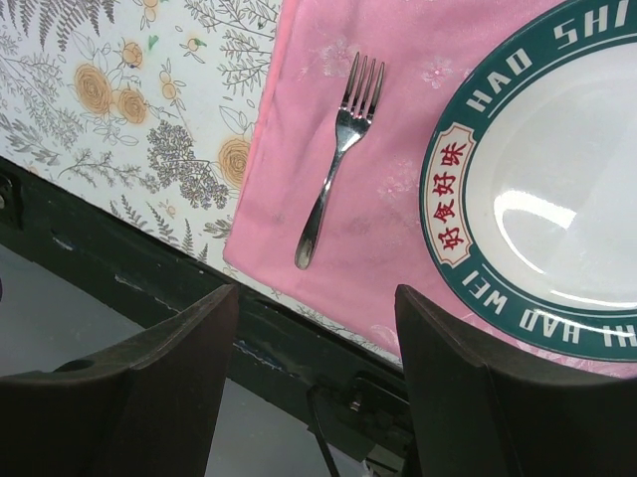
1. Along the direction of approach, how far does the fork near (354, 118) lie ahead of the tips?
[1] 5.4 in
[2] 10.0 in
1
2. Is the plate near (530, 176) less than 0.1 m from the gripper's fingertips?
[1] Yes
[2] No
2
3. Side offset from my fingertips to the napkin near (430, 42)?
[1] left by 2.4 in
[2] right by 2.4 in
2
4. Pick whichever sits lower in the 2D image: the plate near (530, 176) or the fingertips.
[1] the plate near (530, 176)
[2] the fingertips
2
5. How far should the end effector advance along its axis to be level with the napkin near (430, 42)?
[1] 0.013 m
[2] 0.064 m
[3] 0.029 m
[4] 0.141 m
4
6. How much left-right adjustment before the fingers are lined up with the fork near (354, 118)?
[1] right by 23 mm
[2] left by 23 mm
1
